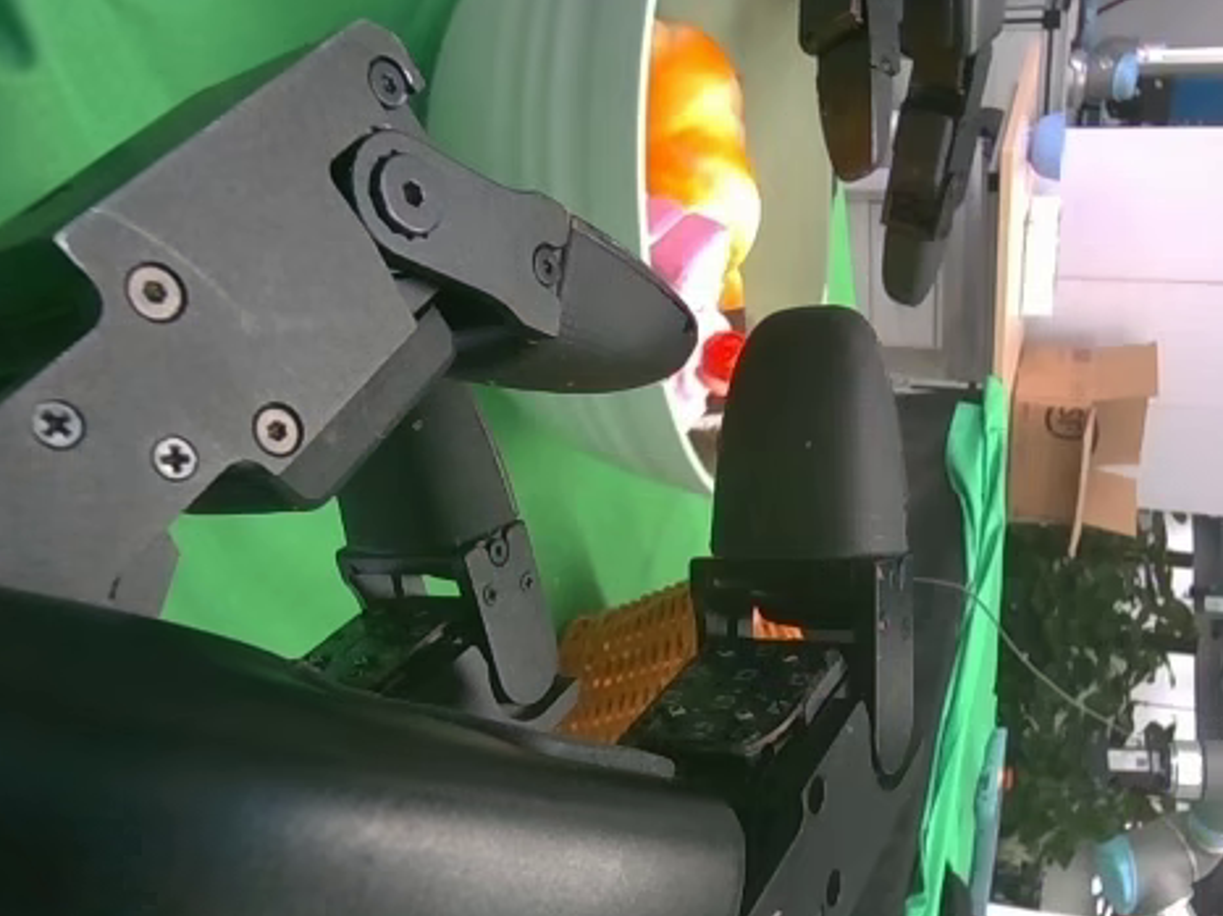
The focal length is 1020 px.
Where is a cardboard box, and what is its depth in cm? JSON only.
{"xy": [1079, 400], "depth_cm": 255.5}
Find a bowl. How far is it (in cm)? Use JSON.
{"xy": [539, 85], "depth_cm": 24.9}
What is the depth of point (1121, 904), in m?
1.65
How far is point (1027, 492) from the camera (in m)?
2.75
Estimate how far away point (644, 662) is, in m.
0.39
